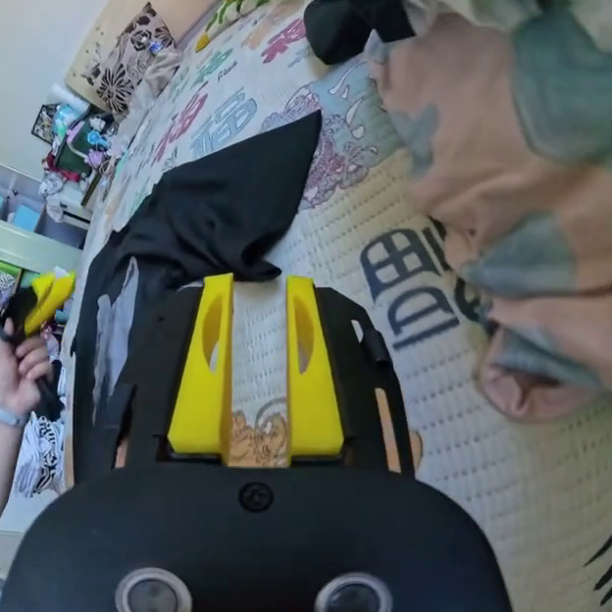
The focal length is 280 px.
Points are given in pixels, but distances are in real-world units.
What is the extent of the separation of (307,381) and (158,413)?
0.042 meters

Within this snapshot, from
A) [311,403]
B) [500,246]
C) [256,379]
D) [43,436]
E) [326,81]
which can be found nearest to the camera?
[311,403]

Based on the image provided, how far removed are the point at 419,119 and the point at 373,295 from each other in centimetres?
10.4

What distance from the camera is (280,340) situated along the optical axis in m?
0.189

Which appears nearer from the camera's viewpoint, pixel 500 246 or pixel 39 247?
pixel 500 246

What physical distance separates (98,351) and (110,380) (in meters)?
0.118

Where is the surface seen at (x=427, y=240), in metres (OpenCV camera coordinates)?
(0.070, -0.035, 0.148)

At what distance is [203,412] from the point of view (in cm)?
6.5

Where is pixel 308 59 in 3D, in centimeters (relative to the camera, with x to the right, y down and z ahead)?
(1.7, -29.9, 25.6)

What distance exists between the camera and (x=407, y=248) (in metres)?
0.153

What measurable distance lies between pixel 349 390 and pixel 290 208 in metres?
0.165

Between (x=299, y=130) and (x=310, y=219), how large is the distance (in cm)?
9.5

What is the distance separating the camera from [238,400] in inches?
7.64

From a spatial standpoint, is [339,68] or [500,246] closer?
[500,246]

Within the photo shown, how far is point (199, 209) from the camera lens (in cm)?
25.5

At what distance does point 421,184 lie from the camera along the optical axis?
133 millimetres

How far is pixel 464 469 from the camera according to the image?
0.357 ft

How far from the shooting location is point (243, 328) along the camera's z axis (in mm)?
209

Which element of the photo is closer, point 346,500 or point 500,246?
point 346,500

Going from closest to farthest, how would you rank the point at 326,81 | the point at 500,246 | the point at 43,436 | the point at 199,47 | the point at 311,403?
the point at 311,403 < the point at 500,246 < the point at 326,81 < the point at 43,436 < the point at 199,47

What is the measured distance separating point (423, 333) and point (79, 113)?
2330mm

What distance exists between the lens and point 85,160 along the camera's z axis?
1318 millimetres

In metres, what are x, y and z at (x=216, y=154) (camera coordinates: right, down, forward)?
(-0.100, -0.177, 0.278)
